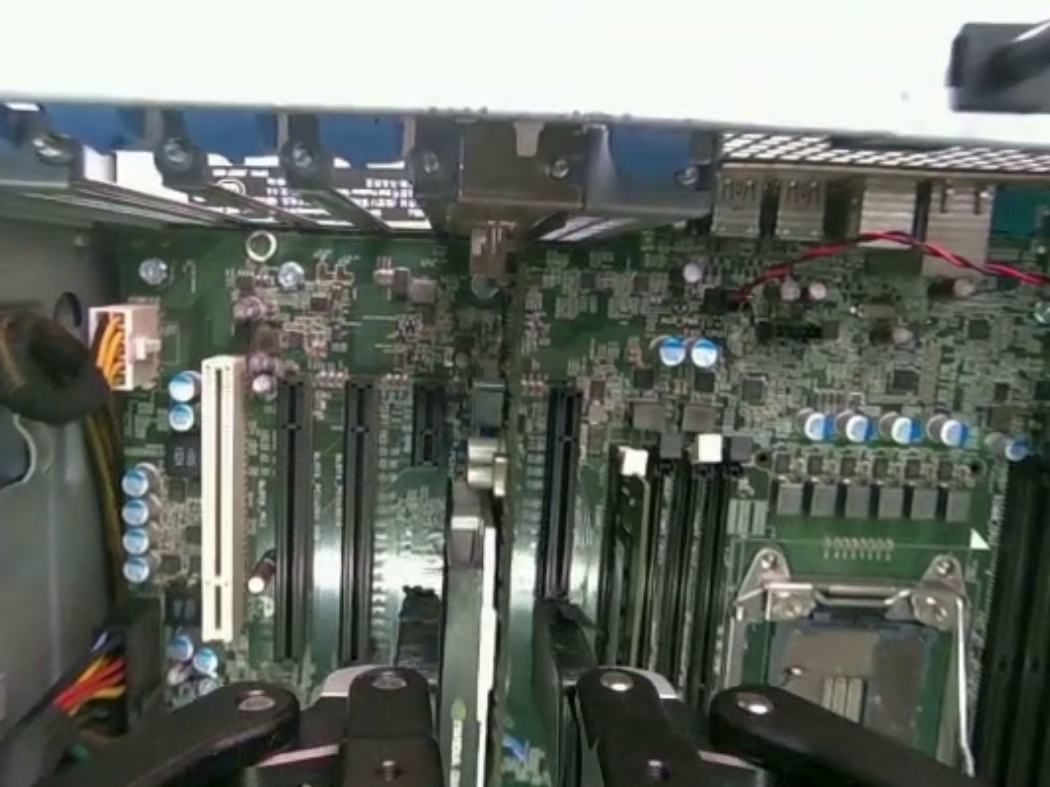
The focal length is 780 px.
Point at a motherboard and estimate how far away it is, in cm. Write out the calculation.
Location: (758, 444)
Endpoints: (126, 539), (1003, 505)
Size in the image = √((1003 − 126)² + (539 − 505)²) = 878 px
Real size ≈ 27.2 cm
Depth = focal length × real size / size in the image = 780 × 27.2 / 878 = 24.2 cm
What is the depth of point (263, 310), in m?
0.235
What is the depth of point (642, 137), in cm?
11.1
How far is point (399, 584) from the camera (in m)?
0.245
